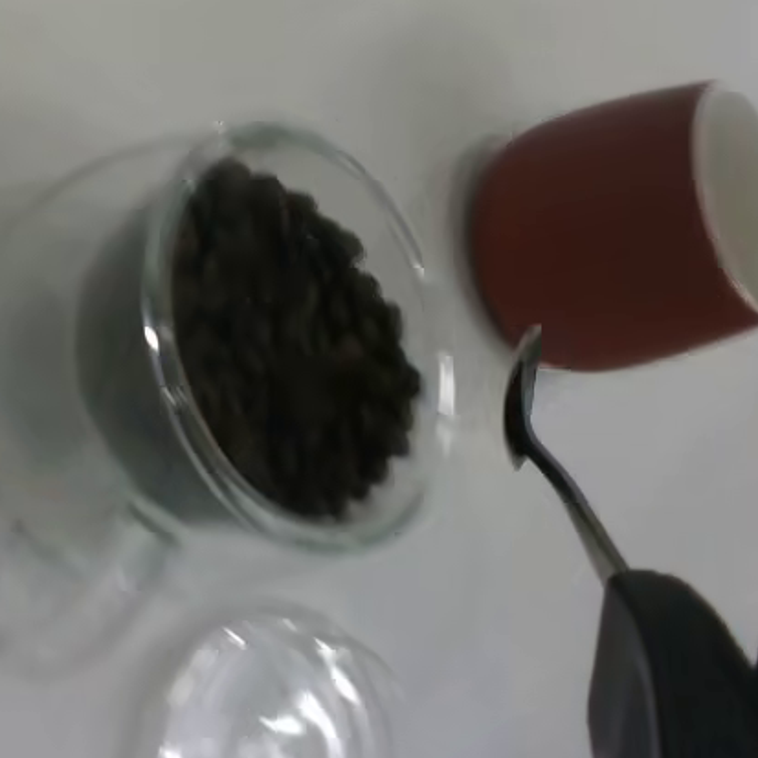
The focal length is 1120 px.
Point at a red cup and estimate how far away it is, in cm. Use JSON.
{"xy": [634, 230], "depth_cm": 35.3}
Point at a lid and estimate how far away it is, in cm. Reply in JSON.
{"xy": [267, 733], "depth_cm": 30.5}
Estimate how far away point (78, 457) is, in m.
0.275
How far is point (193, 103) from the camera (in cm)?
32.4
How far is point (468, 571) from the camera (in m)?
0.384
